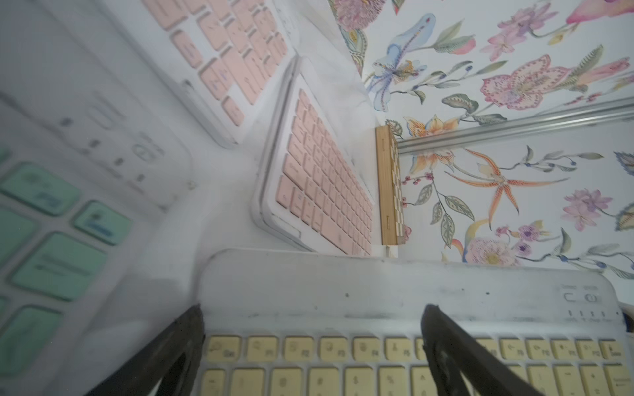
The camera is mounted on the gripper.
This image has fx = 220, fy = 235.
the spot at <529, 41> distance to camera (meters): 0.404
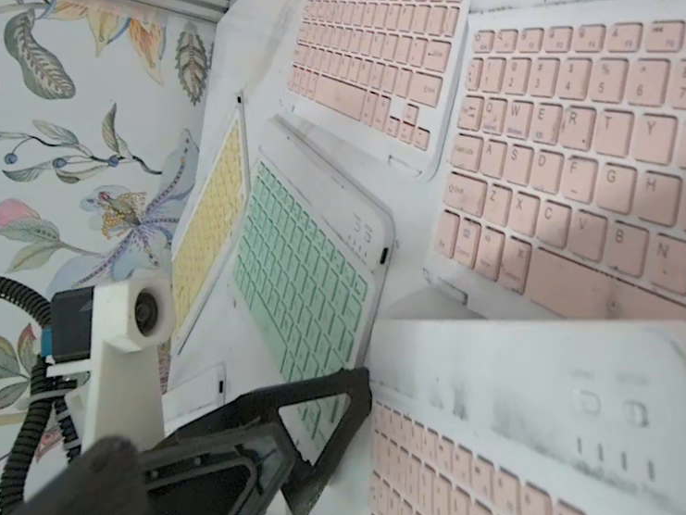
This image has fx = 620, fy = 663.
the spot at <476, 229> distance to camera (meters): 0.257
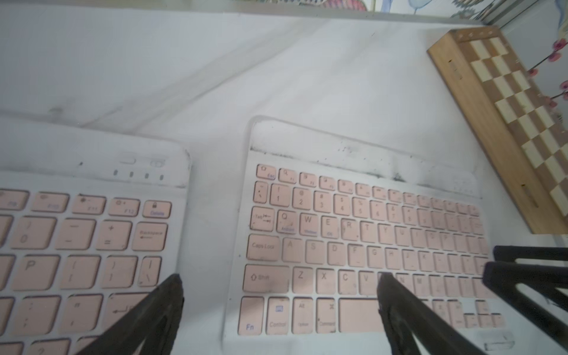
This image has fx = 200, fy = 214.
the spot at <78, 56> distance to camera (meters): 0.129
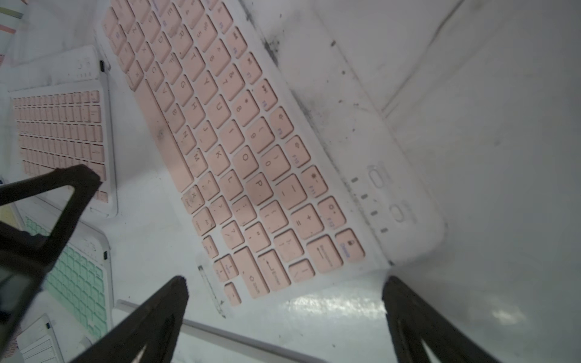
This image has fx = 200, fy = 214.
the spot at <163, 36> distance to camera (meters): 0.141
